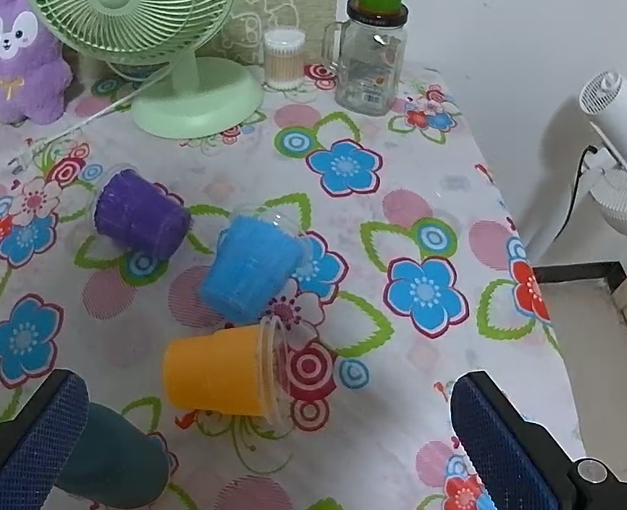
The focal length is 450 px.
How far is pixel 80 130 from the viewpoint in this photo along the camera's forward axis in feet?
1.73

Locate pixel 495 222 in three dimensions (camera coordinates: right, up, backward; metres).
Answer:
(0.202, 0.035, -0.465)

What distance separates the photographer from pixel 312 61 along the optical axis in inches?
25.08

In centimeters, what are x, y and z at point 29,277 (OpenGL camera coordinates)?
(-28.8, -2.4, -38.8)

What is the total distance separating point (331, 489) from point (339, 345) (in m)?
0.12

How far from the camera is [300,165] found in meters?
0.50

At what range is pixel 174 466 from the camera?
0.30m

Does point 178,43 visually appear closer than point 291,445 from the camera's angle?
No

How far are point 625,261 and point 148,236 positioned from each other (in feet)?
5.02

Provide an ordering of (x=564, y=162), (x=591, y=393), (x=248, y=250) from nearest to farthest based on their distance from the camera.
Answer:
(x=248, y=250) → (x=564, y=162) → (x=591, y=393)

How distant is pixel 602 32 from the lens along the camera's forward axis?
1.995 ft

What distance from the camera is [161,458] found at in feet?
0.91

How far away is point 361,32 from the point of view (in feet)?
1.55

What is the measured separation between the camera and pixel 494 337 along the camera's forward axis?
0.38 meters

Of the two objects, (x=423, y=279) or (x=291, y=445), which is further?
(x=423, y=279)

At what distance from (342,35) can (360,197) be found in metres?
0.21

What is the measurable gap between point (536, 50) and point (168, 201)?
652 mm

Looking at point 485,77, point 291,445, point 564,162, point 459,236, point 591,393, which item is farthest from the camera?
point 591,393

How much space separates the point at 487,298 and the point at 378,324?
0.12 m

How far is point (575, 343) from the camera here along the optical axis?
1.22 metres

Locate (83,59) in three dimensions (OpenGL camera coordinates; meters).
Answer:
(-0.349, 0.305, -0.575)

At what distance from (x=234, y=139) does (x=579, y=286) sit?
4.339ft

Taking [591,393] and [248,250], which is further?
[591,393]
